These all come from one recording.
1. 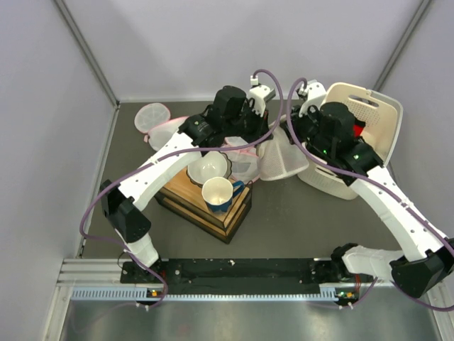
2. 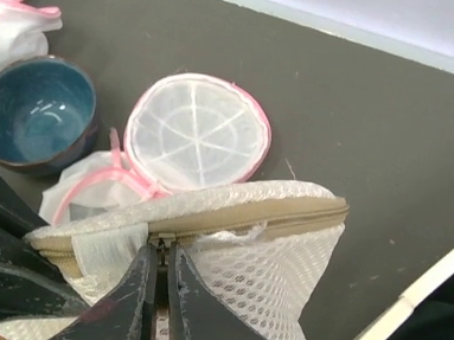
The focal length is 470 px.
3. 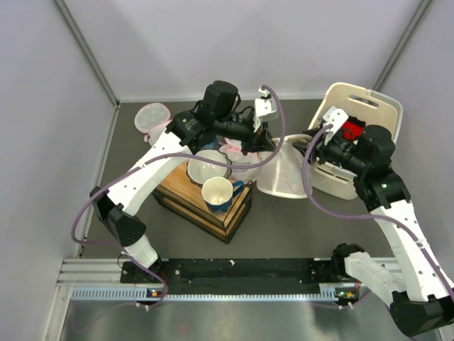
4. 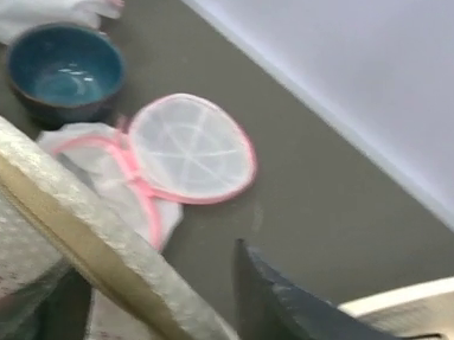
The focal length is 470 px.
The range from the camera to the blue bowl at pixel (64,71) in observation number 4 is 59 cm.
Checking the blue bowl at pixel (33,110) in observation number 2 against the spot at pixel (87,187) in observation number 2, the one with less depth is the spot at pixel (87,187) in observation number 2.
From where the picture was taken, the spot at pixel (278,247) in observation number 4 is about 55 cm away.
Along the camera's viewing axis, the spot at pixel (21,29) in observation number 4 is 56 cm out.
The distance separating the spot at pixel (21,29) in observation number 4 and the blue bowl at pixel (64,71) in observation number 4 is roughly 7 cm.
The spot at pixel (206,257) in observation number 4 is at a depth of 51 cm.
